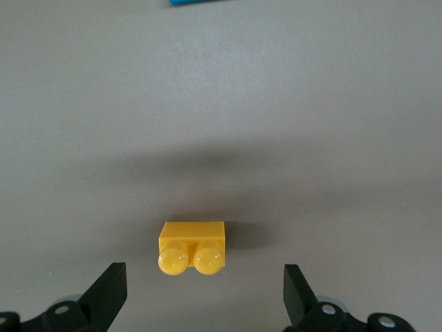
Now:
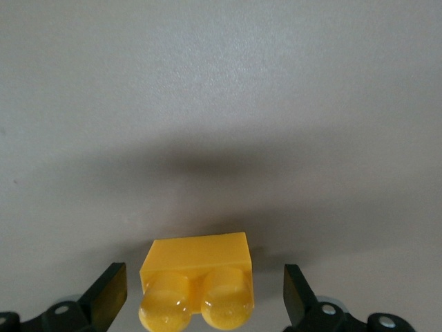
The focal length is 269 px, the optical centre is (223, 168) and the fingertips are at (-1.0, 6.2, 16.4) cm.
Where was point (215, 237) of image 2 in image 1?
[204, 223]
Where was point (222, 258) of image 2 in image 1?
[208, 235]
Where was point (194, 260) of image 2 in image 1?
[191, 234]
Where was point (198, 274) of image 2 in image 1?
[193, 242]
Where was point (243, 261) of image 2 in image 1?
[220, 237]
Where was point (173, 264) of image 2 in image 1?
[178, 236]
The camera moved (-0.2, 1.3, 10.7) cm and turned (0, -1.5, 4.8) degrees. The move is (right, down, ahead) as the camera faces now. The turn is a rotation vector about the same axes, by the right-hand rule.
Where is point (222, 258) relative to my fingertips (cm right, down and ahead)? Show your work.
Same point in image 1: (208, 235)
Lens distortion: small, but the point shifts too little to triangulate reliably
Depth ≈ 15.9 cm
Right of the camera = (x - centre x) × depth / focal length = (222 - 223) × 15.9 / 269 = -0.1 cm
Down from the camera = (y - centre y) × depth / focal length = (258 - 168) × 15.9 / 269 = 5.3 cm
From the fingertips = (right, down, depth) - fingertips = (-0.1, 5.3, 15.9) - (-1.0, 6.2, 16.4) = (0.9, -0.9, -0.5) cm
Between the fingers? yes
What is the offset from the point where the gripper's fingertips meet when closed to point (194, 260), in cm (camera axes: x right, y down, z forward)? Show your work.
Same point in image 1: (191, 234)
Lens distortion: small
With the camera's turn undone = (191, 234) rotated by (0, 1.5, -4.8) degrees = (204, 236)
Parallax in y = 236 - 260 = -24 px
Pixels from centre = 236 - 168 = 68 px
Depth = (focal length × move down - pixels from centre × move ahead) / parallax = (269 × 1.3 - 68 × 10.7) / (-24) = (349.7 - 727.6) / (-24) = -377.9 / (-24) = 15.7 cm
Right of the camera = (x - centre x) × depth / focal length = (194 - 223) × 15.7 / 269 = -1.7 cm
Down from the camera = (y - centre y) × depth / focal length = (260 - 168) × 15.7 / 269 = 5.4 cm
From the fingertips = (right, down, depth) - fingertips = (-1.7, 5.4, 15.7) - (-1.0, 6.2, 16.4) = (-0.7, -0.8, -0.7) cm
Between the fingers? yes
